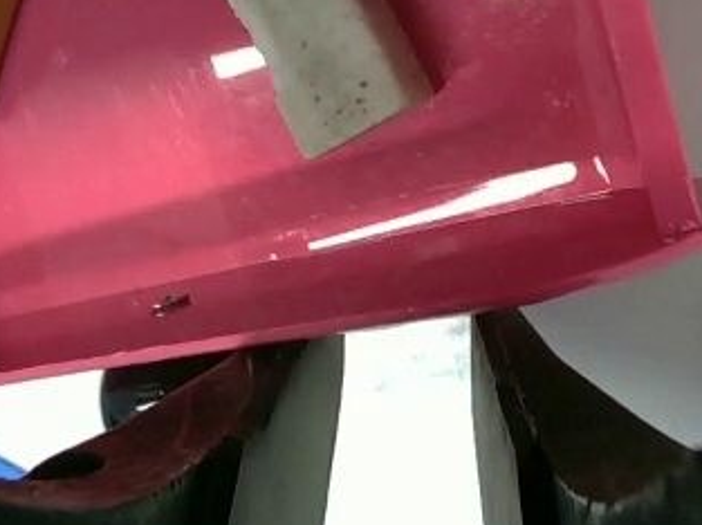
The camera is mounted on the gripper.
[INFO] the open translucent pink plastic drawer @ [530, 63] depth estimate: 129 millimeters
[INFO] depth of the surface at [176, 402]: 98 millimeters
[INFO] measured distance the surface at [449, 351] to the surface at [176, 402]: 75 millimeters
